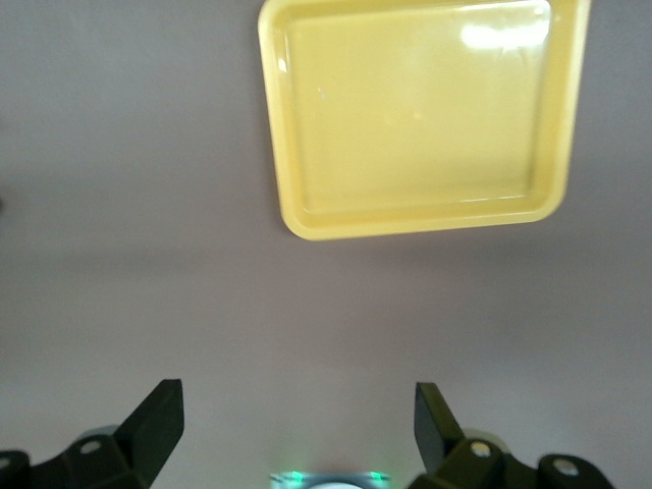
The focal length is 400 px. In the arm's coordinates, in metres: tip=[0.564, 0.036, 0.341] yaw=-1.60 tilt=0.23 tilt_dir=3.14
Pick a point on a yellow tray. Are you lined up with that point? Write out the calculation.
Yellow tray: at (418, 113)
Spot straight below the gripper: (315, 200)
Offset right in the image ≈ 0.121 m
Offset up in the image ≈ 0.102 m
Image right, in the arm's axes = (cos(yaw), sin(yaw)) = (cos(-1.60), sin(-1.60)) = (-0.029, -1.000)
Image up, in the arm's axes = (-sin(yaw), cos(yaw)) = (1.000, -0.029)
Move = offset right × image right + offset up × image up = 0.121 × (-0.029, -1.000) + 0.102 × (1.000, -0.029) = (0.098, -0.124) m
New position = tip + move = (0.564, 0.036) + (0.098, -0.124) = (0.662, -0.088) m
Length of the move = √(0.098² + (-0.124)²) = 0.158 m
Lined up (within 0.02 m)? 0.158 ≥ 0.02, so no
